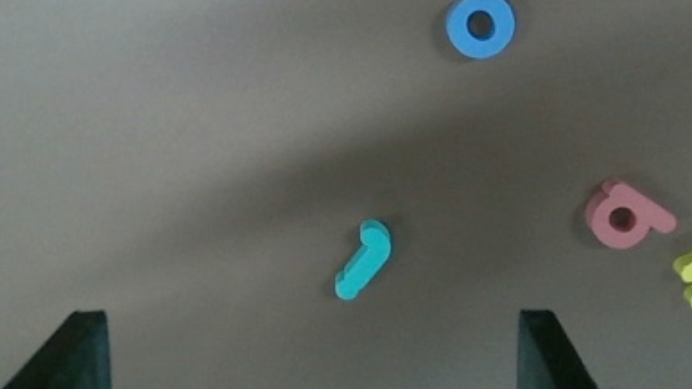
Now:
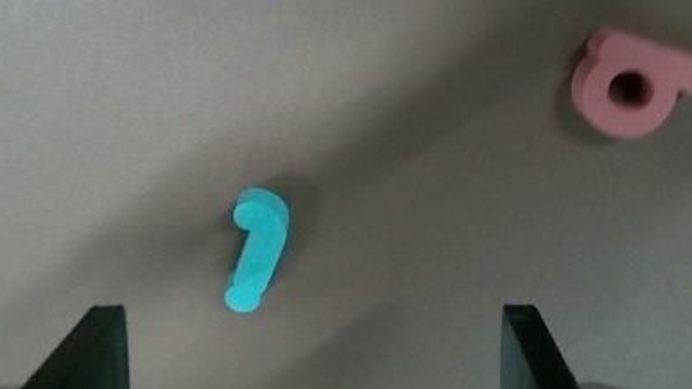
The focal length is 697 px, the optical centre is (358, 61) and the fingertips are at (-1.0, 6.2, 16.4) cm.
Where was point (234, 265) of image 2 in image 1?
[345, 266]
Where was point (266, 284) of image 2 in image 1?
[364, 284]
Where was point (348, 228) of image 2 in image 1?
[425, 262]
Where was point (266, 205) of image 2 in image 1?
[382, 233]
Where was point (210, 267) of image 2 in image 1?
[328, 263]
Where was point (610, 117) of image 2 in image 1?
[606, 232]
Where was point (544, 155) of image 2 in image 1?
[559, 245]
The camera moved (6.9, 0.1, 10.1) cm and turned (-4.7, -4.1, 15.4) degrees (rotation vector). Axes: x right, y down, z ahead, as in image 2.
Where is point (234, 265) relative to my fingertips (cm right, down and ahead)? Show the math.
In image 1: (345, 266)
Lens distortion: small
Corrected for the turn = (345, 266) rotated by (4.7, 4.1, -15.4) degrees = (441, 196)
Parallax in x = 441 − 234 = 207 px
Pixels from centre = 441 − 358 = 83 px
Depth = (focal length × move right − pixels from centre × move ahead) ÷ parallax = (697 × 6.9 − 83 × 10.1) ÷ 207 = (4809.3 − 838.3) ÷ 207 = 3971 ÷ 207 = 19.2 cm
Right of the camera = (x − centre x) × depth ÷ focal length = (234 − 358) × 19.2 ÷ 697 = -3.4 cm
Down from the camera = (y − centre y) × depth ÷ focal length = (265 − 61) × 19.2 ÷ 697 = 5.6 cm
From the fingertips = (right, down, depth) − fingertips = (-3.4, 5.6, 19.2) − (-1.0, 6.2, 16.4) = (-2.4, -0.6, 2.8) cm
Would closing now pinch that exact spot? no
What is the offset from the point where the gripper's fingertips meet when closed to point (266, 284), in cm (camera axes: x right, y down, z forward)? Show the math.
In image 1: (364, 284)
Lens distortion: small
Corrected for the turn = (364, 284) rotated by (4.7, 4.1, -15.4) degrees = (463, 208)
Parallax in x = 463 − 266 = 197 px
Pixels from centre = 463 − 358 = 105 px
Depth = (focal length × move right − pixels from centre × move ahead) ÷ parallax = (697 × 6.9 − 105 × 10.1) ÷ 197 = (4809.3 − 1060.5) ÷ 197 = 3748.8 ÷ 197 = 19.0 cm
Right of the camera = (x − centre x) × depth ÷ focal length = (266 − 358) × 19.0 ÷ 697 = -2.5 cm
Down from the camera = (y − centre y) × depth ÷ focal length = (284 − 61) × 19.0 ÷ 697 = 6.1 cm
From the fingertips = (right, down, depth) − fingertips = (-2.5, 6.1, 19.0) − (-1.0, 6.2, 16.4) = (-1.5, -0.1, 2.6) cm
Would closing now pinch that exact spot? no
